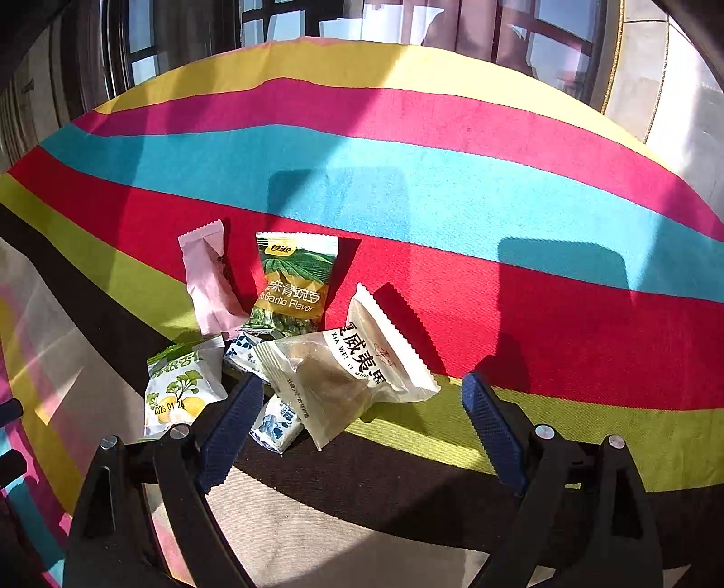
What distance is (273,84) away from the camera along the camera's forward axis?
0.166m

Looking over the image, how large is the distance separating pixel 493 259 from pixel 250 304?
5.84 inches

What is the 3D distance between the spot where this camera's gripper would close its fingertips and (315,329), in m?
0.041

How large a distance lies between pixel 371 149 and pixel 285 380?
0.474 ft

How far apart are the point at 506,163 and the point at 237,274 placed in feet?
0.617

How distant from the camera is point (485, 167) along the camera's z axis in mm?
142

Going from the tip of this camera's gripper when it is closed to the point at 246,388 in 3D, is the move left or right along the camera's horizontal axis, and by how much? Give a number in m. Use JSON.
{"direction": "left", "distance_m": 0.045}

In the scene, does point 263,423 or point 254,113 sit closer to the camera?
point 263,423

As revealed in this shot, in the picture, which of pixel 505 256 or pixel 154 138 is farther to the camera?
pixel 154 138

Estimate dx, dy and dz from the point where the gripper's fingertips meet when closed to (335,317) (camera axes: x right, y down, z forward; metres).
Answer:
(-0.016, -0.027, 0.027)

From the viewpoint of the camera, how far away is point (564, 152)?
12.4cm

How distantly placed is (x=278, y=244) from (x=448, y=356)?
0.373 ft

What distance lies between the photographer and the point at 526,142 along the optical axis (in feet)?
0.431

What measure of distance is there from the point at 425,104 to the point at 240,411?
0.651 feet

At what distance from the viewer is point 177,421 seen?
10.0cm

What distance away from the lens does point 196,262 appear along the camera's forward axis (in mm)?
158

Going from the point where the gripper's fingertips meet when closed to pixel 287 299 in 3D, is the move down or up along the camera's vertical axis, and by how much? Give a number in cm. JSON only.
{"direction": "up", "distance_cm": 3.7}

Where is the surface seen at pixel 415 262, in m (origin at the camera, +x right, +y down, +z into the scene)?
(0.030, -0.021, 0.154)

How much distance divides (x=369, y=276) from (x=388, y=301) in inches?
0.73

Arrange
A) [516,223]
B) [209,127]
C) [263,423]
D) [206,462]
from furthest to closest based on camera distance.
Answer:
1. [209,127]
2. [516,223]
3. [263,423]
4. [206,462]

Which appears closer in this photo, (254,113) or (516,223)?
(516,223)

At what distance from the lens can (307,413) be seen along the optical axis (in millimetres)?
108

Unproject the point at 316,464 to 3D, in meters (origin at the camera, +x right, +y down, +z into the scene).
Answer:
(-0.023, 0.081, 0.120)

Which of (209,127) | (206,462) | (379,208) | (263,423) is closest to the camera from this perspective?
(206,462)

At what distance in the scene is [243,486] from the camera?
10.8 centimetres

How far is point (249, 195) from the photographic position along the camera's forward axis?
181mm

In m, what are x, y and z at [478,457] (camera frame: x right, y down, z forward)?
(0.057, 0.078, 0.113)
